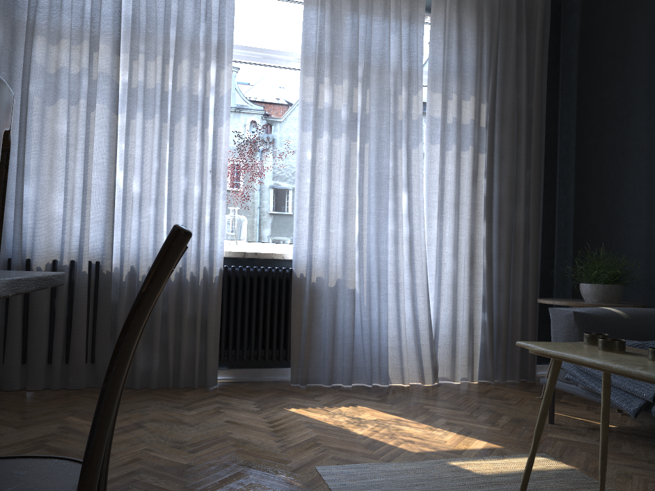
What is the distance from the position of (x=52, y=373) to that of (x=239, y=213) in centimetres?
152

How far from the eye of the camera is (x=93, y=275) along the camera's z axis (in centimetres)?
332

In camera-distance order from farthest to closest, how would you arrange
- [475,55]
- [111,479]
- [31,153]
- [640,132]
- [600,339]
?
[475,55] > [640,132] > [31,153] > [111,479] > [600,339]

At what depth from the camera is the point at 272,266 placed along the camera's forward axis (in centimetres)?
374

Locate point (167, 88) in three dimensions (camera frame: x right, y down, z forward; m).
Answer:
(-0.95, -0.99, 3.37)

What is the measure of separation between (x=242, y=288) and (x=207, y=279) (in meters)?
0.22

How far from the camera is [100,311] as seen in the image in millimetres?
3291

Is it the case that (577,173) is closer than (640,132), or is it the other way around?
(640,132)

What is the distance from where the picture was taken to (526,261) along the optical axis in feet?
13.3

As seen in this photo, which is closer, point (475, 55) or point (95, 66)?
point (95, 66)

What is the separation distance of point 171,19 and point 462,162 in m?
2.07

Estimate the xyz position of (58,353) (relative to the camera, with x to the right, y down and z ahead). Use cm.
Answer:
(-153, 56, 323)

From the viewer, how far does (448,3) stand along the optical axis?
387 centimetres

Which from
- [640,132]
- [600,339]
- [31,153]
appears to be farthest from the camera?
[640,132]

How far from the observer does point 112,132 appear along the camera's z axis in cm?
331

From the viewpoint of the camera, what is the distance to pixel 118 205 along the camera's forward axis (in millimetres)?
3321

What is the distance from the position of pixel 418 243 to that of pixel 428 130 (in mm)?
791

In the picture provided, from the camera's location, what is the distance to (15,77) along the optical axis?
3.22 metres

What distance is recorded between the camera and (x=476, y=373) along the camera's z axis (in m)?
3.89

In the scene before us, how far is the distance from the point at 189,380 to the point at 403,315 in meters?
1.41

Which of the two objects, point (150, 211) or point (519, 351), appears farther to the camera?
point (519, 351)

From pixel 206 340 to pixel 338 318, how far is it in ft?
2.76

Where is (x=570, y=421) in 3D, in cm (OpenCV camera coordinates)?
(127, 87, 295)
